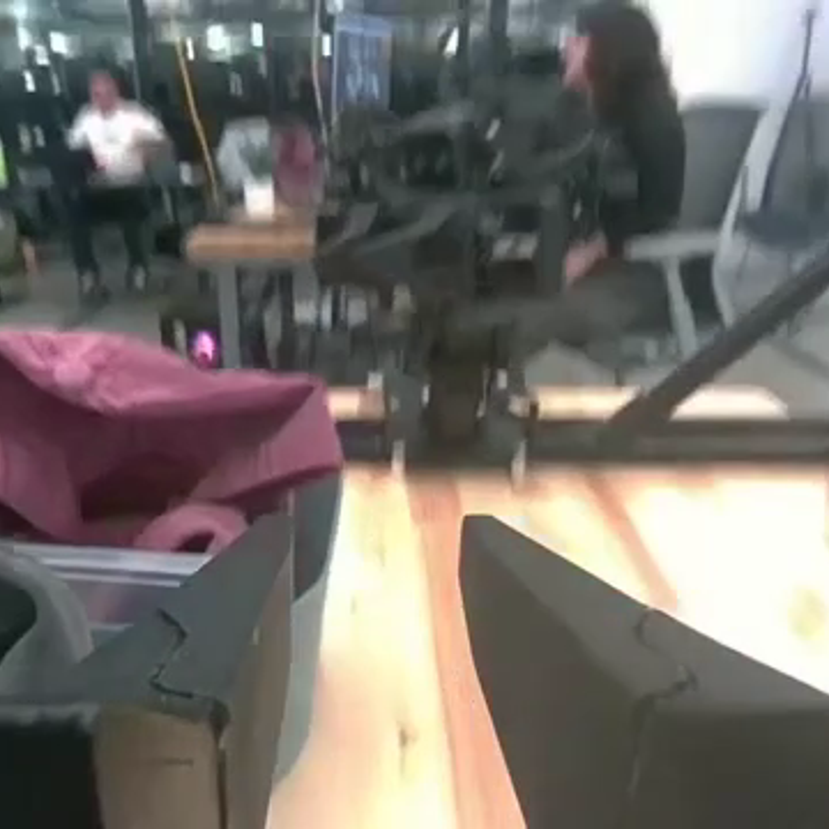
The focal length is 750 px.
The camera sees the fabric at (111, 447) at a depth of 35.0 cm.
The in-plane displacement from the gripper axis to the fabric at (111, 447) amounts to 10.6 cm to the left and 7.6 cm down.
